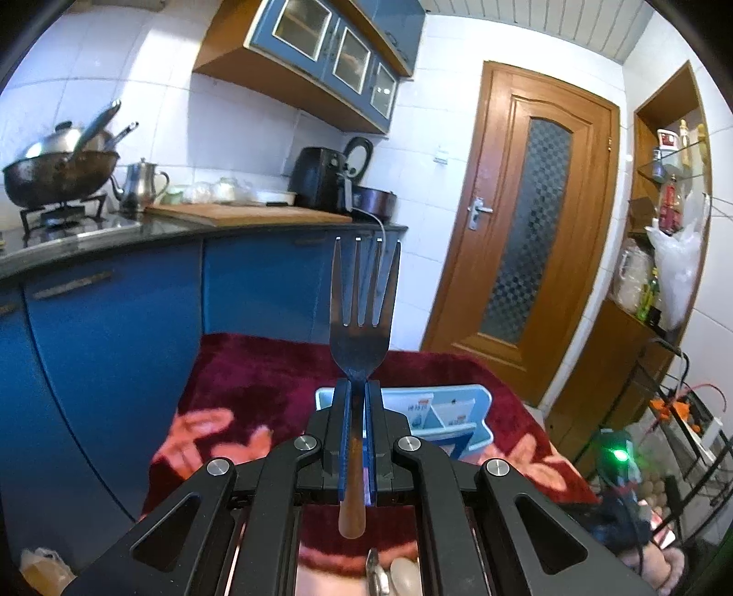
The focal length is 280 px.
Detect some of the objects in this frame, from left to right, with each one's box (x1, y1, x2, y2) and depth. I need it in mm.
1. silver kettle: [110, 158, 170, 213], 582 mm
2. wooden cutting board: [146, 204, 352, 227], 514 mm
3. blue wall cabinet: [203, 232, 330, 342], 691 mm
4. black air fryer: [288, 147, 346, 213], 1064 mm
5. light blue plastic tray: [315, 384, 494, 458], 226 mm
6. dark cooking pot: [352, 185, 397, 223], 1351 mm
7. blue wall cabinet: [363, 57, 398, 127], 1162 mm
8. wooden door: [423, 63, 618, 404], 1324 mm

